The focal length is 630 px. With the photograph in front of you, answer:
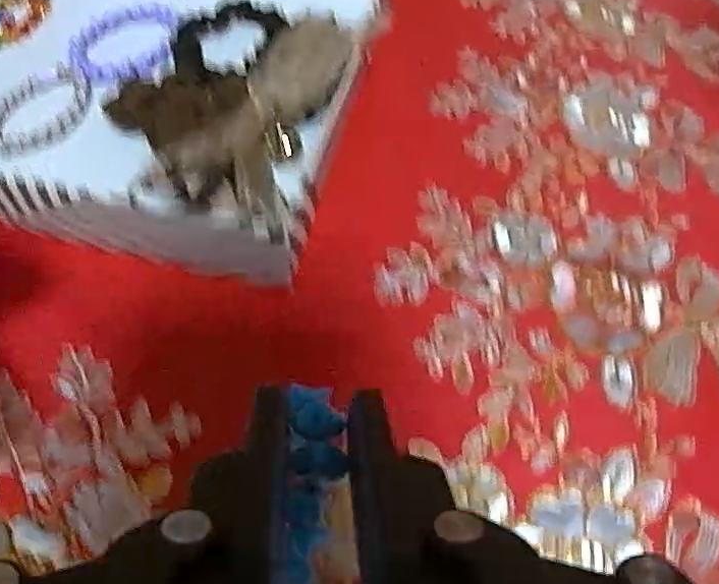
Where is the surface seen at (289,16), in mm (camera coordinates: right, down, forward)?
(-37, -154, 323)

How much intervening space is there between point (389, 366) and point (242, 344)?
5.2 cm

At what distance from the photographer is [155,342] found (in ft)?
0.707

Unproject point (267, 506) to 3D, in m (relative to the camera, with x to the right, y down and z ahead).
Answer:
(-0.014, 0.033, 0.091)

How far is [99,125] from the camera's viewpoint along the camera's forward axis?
0.899 feet

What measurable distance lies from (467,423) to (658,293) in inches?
3.82

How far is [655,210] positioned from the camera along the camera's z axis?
0.831 ft

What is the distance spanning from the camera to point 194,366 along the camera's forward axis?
211 mm

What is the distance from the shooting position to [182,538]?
0.256ft

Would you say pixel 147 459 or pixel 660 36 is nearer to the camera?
pixel 147 459

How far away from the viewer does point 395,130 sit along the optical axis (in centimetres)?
27.7

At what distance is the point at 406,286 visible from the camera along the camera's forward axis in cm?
23.1

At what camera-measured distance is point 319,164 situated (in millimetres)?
221

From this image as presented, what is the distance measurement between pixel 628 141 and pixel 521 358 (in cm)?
13.4

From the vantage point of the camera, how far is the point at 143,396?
0.668ft

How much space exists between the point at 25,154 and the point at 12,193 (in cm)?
6.2

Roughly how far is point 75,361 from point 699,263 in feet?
0.826

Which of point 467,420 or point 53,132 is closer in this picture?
point 467,420

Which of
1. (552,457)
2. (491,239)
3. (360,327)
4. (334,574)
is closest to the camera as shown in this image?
(334,574)

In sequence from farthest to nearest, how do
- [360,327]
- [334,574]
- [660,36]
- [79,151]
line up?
[660,36] → [79,151] → [360,327] → [334,574]

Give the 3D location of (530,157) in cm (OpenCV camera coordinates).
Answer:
(7.7, -5.9, 26.9)

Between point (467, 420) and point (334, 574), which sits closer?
point (334, 574)

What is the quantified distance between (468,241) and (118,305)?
13.7cm
